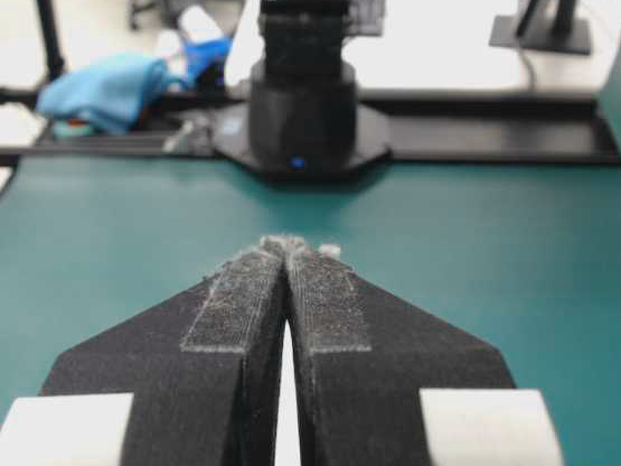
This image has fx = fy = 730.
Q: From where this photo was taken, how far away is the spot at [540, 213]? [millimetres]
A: 741mm
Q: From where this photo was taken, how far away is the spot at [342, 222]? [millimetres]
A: 718mm
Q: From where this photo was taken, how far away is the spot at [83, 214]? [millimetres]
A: 718mm
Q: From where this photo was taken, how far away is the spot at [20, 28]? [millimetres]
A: 3187mm
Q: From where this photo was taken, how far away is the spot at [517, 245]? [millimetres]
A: 688mm
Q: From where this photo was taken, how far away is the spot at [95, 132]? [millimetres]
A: 871mm
